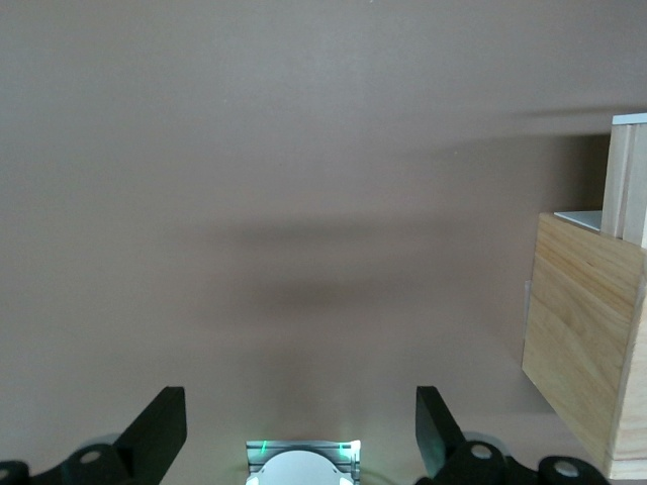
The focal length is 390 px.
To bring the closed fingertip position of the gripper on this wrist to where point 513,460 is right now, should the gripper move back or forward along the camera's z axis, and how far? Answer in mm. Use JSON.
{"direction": "back", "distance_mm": 57}

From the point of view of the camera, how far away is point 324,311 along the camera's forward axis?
24.06 inches

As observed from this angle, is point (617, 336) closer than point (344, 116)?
Yes

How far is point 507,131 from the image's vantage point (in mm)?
532

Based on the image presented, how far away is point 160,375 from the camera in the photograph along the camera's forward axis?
64.1cm

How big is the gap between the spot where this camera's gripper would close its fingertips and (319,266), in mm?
427

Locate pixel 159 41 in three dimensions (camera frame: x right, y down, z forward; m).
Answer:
(-0.216, -0.264, 0.500)

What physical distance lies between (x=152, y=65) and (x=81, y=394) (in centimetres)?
54.0

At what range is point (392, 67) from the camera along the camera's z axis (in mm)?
507

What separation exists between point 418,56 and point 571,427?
0.513 m

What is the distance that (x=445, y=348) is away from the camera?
62.7 centimetres

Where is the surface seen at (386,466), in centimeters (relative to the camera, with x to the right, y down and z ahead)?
(10.7, 39.3, 69.6)

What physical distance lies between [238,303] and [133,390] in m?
0.243

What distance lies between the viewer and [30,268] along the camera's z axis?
589 mm

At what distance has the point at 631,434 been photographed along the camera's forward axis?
41.3cm

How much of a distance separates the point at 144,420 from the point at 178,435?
26 millimetres

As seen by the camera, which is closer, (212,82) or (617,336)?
(617,336)

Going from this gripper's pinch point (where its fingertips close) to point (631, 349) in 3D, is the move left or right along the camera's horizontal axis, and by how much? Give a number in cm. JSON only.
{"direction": "right", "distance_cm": 31.6}

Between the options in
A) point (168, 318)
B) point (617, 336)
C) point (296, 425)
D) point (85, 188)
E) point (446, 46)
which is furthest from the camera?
point (296, 425)

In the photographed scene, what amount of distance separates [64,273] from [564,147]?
75.1cm

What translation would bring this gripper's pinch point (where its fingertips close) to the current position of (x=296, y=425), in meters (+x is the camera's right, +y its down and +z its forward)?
(-0.042, 0.247, 0.509)

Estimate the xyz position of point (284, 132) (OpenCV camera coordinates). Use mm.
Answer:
(-58, -155, 532)

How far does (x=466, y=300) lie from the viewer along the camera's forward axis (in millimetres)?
603

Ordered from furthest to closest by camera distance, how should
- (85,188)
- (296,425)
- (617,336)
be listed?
1. (296,425)
2. (85,188)
3. (617,336)

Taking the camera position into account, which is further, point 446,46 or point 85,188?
point 85,188

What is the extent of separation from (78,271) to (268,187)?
320 mm

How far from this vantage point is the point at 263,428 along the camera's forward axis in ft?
2.217
